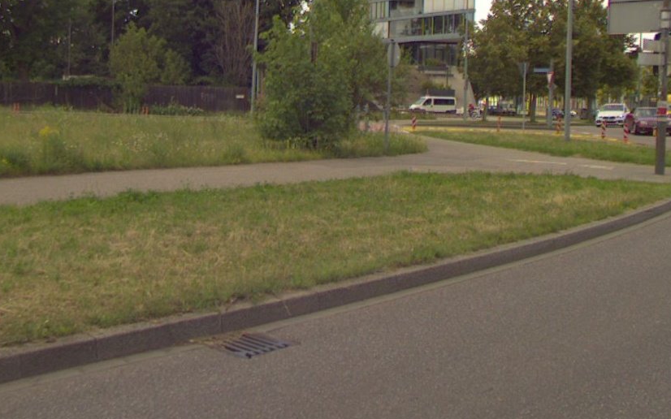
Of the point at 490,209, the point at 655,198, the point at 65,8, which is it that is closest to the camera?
the point at 490,209

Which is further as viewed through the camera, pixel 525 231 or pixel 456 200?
pixel 456 200

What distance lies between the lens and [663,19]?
19248 mm

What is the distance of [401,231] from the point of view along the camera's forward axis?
895 centimetres

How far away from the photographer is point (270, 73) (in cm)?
1895

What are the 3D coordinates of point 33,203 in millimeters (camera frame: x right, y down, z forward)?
(-3672, -50, 9487)

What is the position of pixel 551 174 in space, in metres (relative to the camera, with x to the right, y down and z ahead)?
(4.15, -0.72, 16.64)

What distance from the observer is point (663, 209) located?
12.7 metres

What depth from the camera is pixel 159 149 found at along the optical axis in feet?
49.6

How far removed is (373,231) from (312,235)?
71 centimetres

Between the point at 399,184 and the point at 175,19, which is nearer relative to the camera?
the point at 399,184

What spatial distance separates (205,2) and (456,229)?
53032 mm

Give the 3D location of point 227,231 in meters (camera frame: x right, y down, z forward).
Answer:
(-1.15, 0.22, 8.56)

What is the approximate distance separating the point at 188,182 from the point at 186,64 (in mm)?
46557

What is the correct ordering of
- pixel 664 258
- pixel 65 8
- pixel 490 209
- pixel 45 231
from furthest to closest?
pixel 65 8
pixel 490 209
pixel 664 258
pixel 45 231

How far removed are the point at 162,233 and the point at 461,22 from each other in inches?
2320

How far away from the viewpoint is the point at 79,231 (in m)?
8.17

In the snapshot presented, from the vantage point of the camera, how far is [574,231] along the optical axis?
32.2 ft

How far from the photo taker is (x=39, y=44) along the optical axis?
2416 inches

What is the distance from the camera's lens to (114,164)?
551 inches

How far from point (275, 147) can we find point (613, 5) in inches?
354

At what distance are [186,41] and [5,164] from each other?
47.7 meters

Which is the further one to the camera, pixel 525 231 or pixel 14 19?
pixel 14 19
